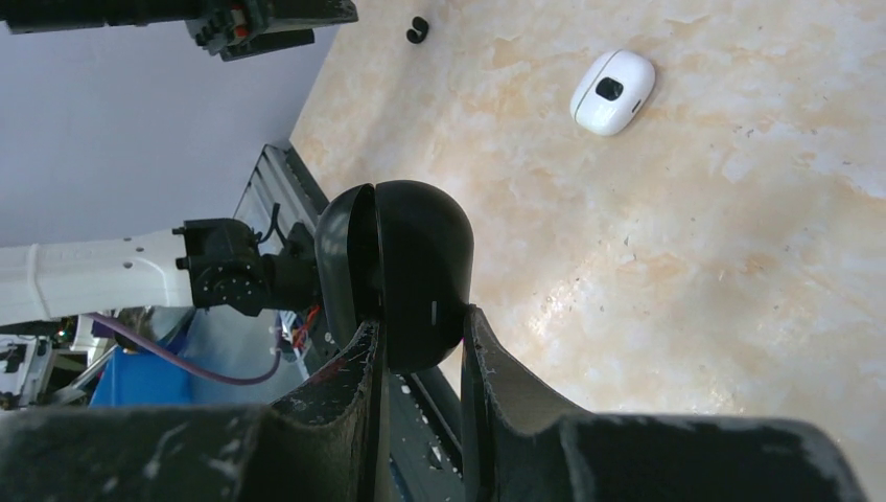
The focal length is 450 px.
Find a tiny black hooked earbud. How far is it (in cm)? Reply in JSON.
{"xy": [416, 33], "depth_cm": 47.5}
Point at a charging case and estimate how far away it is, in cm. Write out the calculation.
Position in the image: (616, 84)
Edges: (587, 73), (638, 110)
Size in pixels = √((638 - 587)² + (110 - 73)²) = 63 px
Real size ≈ 4.2 cm
Depth = focal length × real size / size in pixels = 450 × 4.2 / 63 = 30.0 cm
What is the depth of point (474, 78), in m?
0.41
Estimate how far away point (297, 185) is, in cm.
63.4
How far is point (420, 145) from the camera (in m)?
0.45
